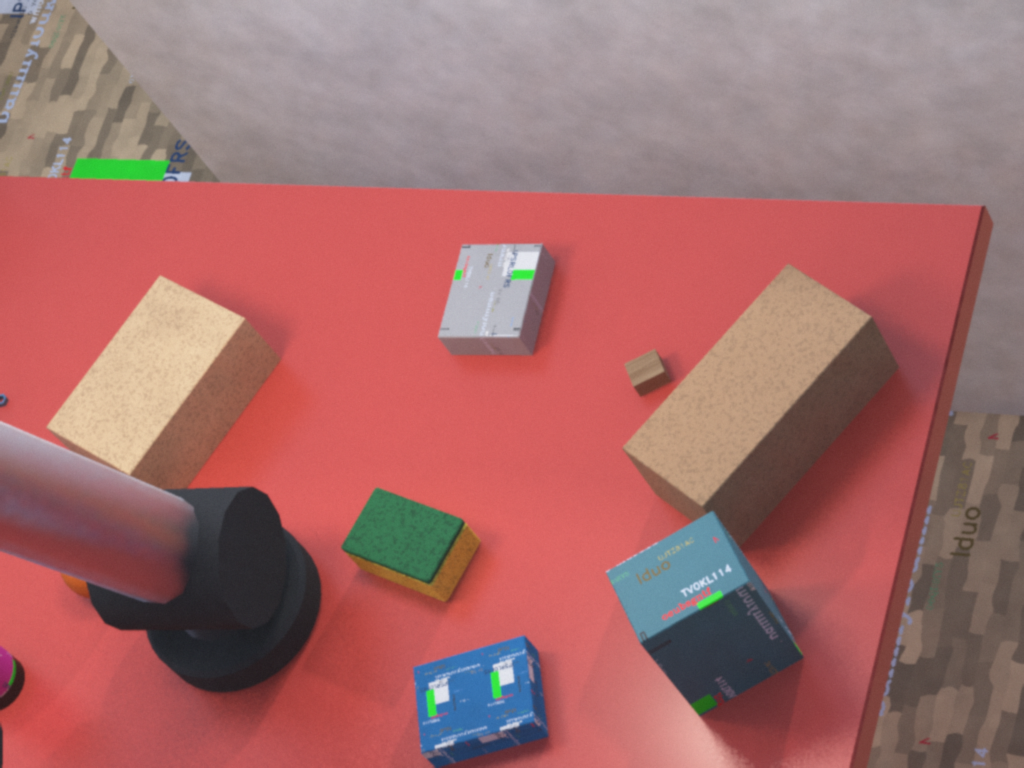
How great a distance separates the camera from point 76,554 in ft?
6.492

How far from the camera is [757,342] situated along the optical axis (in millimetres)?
2084

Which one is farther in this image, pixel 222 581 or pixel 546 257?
pixel 546 257

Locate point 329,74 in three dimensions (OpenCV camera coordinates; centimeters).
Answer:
(-17.3, -29.4, 273.2)

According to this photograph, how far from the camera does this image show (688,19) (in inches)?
97.57

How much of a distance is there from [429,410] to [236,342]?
0.549 feet

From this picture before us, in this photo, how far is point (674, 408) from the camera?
2083mm

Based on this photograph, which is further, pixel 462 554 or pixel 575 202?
pixel 575 202

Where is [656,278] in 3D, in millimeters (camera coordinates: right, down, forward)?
(113, -82, 2241)

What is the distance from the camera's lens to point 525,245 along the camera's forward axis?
2269 mm

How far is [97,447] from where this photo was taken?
2283 millimetres

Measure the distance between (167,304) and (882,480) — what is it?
61.8cm

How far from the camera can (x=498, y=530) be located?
2.180 m

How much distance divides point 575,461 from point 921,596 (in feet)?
2.711

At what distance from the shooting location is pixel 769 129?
260.3 cm

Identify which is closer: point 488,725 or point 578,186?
point 488,725

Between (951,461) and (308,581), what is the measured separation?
0.995 meters

